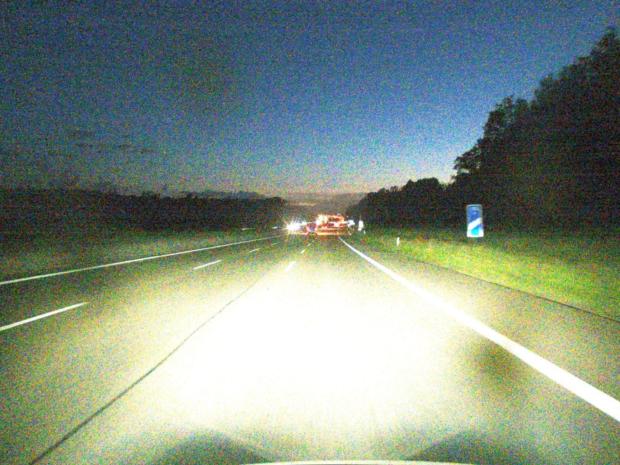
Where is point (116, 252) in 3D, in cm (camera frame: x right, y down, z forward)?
(-909, 90, 2980)

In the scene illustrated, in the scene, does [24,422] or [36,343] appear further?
[36,343]

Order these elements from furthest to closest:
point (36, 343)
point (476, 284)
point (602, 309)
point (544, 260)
point (544, 260), point (476, 284), point (602, 309), point (36, 343)

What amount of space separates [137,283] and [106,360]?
1022 cm

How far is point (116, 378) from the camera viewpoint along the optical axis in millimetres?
6407

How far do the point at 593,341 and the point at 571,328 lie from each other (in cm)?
114

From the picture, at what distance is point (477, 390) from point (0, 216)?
70790 mm

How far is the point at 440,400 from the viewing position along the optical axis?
568cm

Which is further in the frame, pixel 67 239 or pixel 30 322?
pixel 67 239

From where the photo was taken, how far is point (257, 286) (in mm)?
16889

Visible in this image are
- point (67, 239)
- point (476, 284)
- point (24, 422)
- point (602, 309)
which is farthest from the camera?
point (67, 239)

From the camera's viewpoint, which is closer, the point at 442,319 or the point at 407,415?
the point at 407,415

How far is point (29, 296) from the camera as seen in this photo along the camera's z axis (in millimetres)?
13928

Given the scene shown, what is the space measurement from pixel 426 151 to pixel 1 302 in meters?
22.1

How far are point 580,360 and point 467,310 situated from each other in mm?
4645

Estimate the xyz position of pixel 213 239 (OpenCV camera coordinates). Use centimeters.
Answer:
(-852, 56, 5559)

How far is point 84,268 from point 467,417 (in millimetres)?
20185

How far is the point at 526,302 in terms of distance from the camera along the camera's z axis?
13.7m

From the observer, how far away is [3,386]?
6.15 m

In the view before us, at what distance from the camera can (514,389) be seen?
6059 millimetres

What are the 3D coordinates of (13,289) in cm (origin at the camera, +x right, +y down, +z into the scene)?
(-717, 131, 1548)

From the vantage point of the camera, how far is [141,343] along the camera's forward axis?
8.35 meters

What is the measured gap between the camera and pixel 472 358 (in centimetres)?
757
